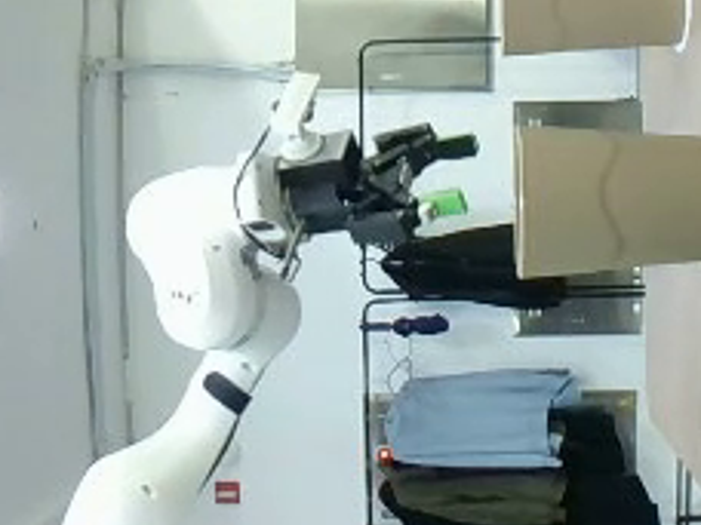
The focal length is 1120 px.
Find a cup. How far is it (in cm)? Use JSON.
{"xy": [610, 201], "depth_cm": 58.3}
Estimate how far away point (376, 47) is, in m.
4.24
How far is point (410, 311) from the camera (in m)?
4.28
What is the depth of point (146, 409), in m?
4.35
